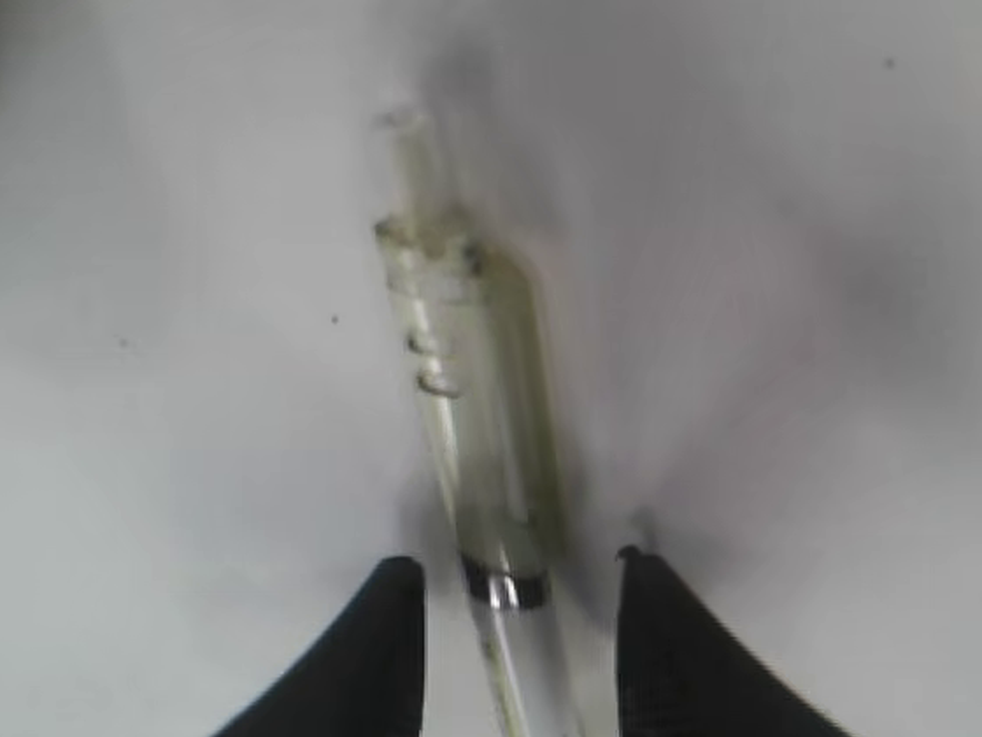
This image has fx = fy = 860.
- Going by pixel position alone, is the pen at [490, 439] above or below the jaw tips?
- above
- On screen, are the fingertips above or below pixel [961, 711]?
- above
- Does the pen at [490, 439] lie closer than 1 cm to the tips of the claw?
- nope
